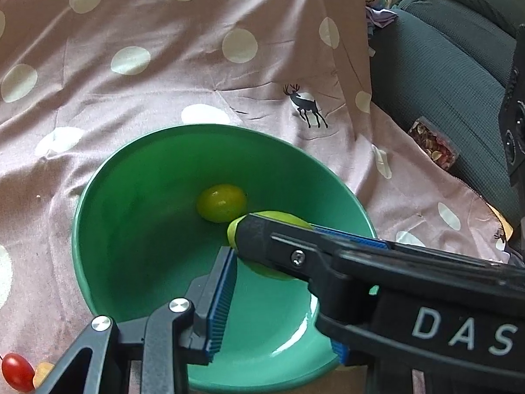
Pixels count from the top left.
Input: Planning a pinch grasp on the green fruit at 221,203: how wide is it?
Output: 46 millimeters
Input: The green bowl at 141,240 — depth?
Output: 199 millimeters
